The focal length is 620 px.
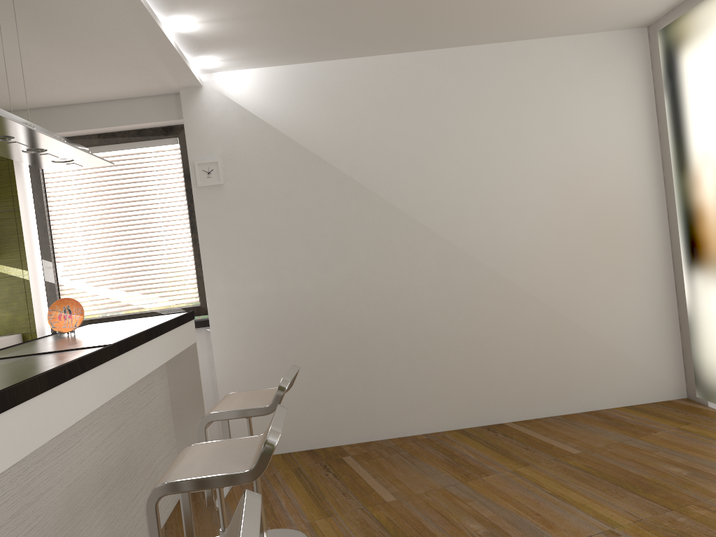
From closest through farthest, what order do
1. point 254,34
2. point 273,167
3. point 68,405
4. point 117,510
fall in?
1. point 68,405
2. point 117,510
3. point 254,34
4. point 273,167

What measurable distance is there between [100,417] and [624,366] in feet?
11.9

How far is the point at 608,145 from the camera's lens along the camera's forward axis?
4.54 m

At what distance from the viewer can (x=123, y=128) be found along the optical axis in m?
4.54

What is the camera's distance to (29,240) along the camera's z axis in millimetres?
4526

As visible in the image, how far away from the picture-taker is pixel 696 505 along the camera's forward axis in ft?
9.58

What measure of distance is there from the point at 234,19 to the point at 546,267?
2.71 metres

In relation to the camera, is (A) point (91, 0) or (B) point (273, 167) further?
(B) point (273, 167)

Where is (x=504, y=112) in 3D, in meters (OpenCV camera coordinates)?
(1.06, -1.13, 4.49)

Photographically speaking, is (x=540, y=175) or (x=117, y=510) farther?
(x=540, y=175)

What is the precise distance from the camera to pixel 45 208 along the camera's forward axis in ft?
15.1

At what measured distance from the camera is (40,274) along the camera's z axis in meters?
4.64

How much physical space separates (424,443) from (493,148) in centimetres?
216

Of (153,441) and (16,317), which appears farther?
(16,317)

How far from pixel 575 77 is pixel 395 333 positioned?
2.28 meters

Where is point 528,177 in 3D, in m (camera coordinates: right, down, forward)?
(1.24, -0.66, 4.52)

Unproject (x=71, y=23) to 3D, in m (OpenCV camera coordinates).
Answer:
(-1.41, -1.21, 3.06)

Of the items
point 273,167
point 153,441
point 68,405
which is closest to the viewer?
point 68,405

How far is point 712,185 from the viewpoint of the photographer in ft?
13.1

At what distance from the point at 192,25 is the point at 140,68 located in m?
0.56

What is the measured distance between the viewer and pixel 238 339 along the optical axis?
4426mm

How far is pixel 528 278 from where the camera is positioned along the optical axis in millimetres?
4529

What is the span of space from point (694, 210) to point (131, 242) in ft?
13.2
